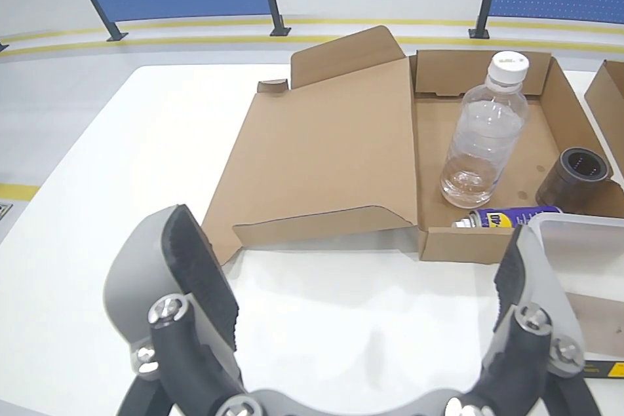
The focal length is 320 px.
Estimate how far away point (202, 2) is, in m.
2.30
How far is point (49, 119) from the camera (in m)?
1.92
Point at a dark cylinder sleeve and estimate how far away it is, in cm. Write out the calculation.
Position in the image: (580, 170)
Edges: (552, 168), (592, 195)
Size in pixels = sqrt((592 - 552)^2 + (195 - 168)^2) = 48 px
True size ≈ 5.0 cm
Distance from the camera = focal length * true size / size in pixels = 320 * 5.0 / 48 = 33.3 cm
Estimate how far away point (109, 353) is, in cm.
32.0
